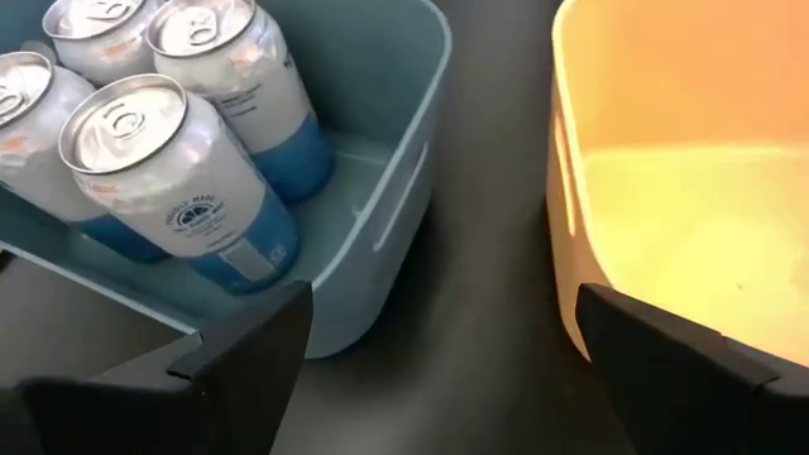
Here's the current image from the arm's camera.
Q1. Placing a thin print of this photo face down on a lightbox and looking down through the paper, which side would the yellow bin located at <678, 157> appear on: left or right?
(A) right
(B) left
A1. (B)

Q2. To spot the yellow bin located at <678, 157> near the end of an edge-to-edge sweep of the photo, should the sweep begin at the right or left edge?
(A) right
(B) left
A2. (B)

